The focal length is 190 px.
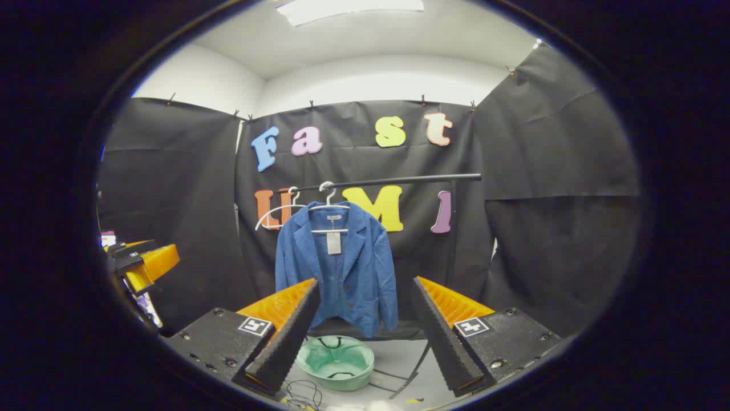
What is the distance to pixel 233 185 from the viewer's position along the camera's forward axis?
3.263 feet

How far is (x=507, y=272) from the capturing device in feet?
2.745

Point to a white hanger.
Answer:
(329, 205)

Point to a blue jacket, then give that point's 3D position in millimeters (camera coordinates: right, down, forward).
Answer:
(342, 265), at (-95, 249, 687)

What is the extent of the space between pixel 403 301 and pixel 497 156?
1.277 meters

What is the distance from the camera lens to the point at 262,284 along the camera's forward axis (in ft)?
3.668

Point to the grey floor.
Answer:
(400, 358)

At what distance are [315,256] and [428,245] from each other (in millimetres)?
761

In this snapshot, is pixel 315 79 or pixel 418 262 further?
pixel 315 79

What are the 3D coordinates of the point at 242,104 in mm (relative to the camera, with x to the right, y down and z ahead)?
(-1277, -1227, 1228)

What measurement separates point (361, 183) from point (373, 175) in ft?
1.876

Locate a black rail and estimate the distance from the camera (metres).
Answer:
(393, 181), 0.508 metres

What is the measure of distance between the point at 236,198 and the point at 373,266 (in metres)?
1.134

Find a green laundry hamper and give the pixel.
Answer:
[336,361]

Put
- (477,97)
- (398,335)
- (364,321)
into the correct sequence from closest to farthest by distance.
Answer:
(364,321), (477,97), (398,335)

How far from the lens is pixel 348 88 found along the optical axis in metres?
1.219

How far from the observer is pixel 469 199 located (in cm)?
101.4

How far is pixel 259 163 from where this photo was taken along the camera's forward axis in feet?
3.634

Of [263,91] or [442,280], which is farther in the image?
[263,91]

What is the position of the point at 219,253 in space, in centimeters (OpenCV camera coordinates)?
(-96.5, 32.4, 87.2)

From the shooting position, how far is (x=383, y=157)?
3.603 ft

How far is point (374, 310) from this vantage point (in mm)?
629
